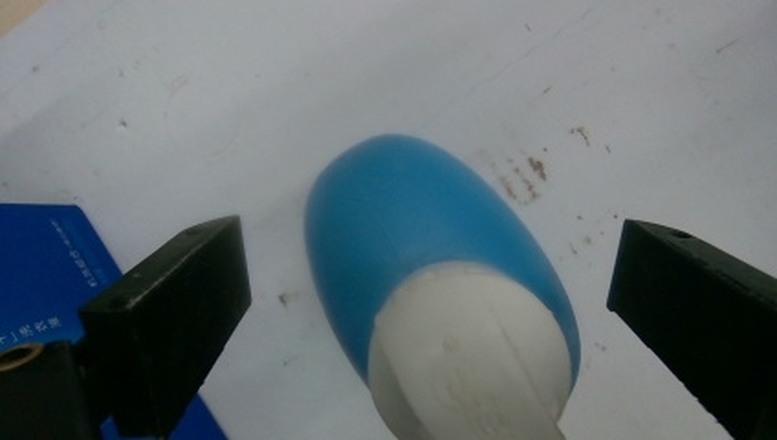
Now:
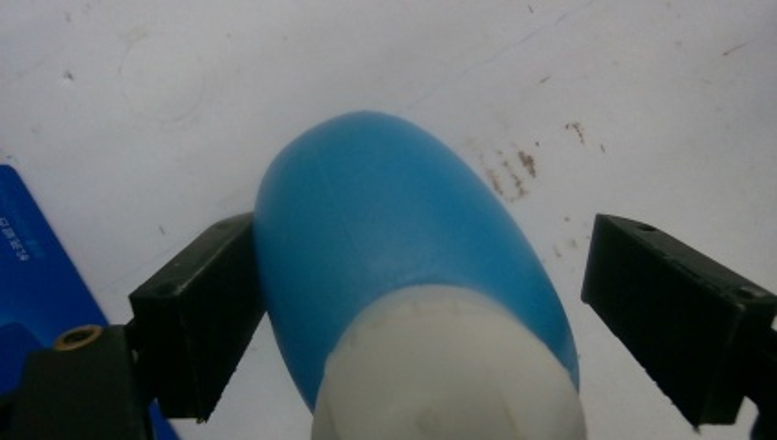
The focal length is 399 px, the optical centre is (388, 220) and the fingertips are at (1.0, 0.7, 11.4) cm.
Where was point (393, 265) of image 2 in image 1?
[418, 249]
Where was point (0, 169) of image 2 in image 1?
[69, 209]
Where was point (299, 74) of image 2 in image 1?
[321, 104]
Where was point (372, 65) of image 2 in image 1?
[387, 90]
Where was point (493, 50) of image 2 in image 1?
[497, 67]
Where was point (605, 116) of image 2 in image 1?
[608, 118]
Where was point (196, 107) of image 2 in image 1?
[233, 141]
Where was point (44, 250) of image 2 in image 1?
[107, 276]
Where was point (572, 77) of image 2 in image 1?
[573, 86]
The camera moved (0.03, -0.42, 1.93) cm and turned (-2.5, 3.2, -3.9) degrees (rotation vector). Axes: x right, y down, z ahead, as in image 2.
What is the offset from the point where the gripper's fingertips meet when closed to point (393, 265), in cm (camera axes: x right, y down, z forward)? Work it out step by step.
In image 1: (418, 249)
Lens distortion: small
Without the rotation = (418, 249) rotated by (2.5, -3.2, 3.9) degrees = (394, 233)
Shift in y = 233 - 265 = -32 px
Pixels from centre = 233 - 220 = 13 px
Depth = (focal length × move down - pixels from centre × move ahead) / shift = (399 × (-0.42) - 13 × 1.93) / (-32) = (-167.58 - 25.09) / (-32) = -192.67 / (-32) = 6.0 cm
Right of the camera = (x - centre x) × depth / focal length = (393 - 388) × 6.0 / 399 = 0.1 cm
Down from the camera = (y - centre y) × depth / focal length = (265 - 220) × 6.0 / 399 = 0.7 cm
From the fingertips = (right, down, depth) - fingertips = (0.1, 0.7, 6.0) - (1.0, 0.7, 11.4) = (-0.9, 0.0, -5.4) cm
Between the fingers? no
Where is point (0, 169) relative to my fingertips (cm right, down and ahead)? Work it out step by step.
In image 1: (69, 209)
Lens distortion: small
Without the rotation = (69, 209) rotated by (2.5, -3.2, 3.9) degrees = (32, 167)
Shift in x = 32 - 0 = 32 px
Pixels from centre = 32 - 388 = -356 px
Depth = (focal length × move right - pixels from centre × move ahead) / shift = (399 × 0.03 - (-356) × 1.93) / 32 = (11.97 - (-687.08)) / 32 = 699.05 / 32 = 21.8 cm
Right of the camera ≈ -21.4 cm
Down from the camera ≈ -2.8 cm
From the fingertips = (right, down, depth) - fingertips = (-21.4, -2.8, 21.8) - (1.0, 0.7, 11.4) = (-22.4, -3.5, 10.4) cm
Between the fingers? no
